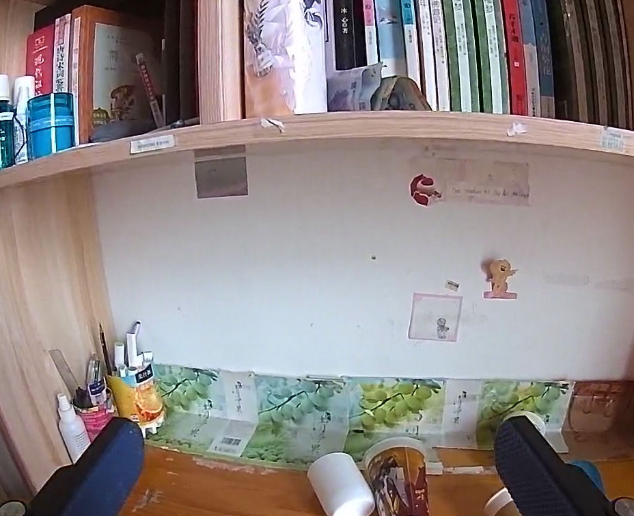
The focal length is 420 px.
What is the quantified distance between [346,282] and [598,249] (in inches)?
15.00

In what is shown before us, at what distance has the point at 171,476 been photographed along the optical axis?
537mm

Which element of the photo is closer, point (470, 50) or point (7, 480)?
point (470, 50)

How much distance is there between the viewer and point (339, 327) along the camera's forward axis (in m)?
0.616

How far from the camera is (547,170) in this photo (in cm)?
50.7

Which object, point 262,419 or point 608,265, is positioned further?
point 262,419

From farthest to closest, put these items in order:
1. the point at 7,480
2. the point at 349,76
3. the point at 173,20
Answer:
the point at 7,480, the point at 173,20, the point at 349,76

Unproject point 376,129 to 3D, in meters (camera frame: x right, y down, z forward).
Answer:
(0.038, -0.082, 0.258)

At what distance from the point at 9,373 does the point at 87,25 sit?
1.562 ft

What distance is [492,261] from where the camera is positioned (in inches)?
21.38

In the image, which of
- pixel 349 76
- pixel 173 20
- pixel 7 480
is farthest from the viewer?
pixel 7 480

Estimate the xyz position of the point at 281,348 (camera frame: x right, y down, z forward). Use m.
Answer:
(-0.056, 0.140, 0.642)

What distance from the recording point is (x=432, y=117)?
248mm

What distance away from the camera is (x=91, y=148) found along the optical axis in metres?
0.300

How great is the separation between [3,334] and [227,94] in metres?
0.445

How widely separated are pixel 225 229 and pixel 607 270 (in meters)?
0.575

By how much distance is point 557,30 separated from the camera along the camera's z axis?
0.347 meters

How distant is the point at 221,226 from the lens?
61.8 cm

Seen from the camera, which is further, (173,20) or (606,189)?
(606,189)

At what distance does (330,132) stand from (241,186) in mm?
355

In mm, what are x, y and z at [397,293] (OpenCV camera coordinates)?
(114, 50, 588)

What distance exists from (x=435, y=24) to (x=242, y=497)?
0.617 m

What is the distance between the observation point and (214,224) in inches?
24.38
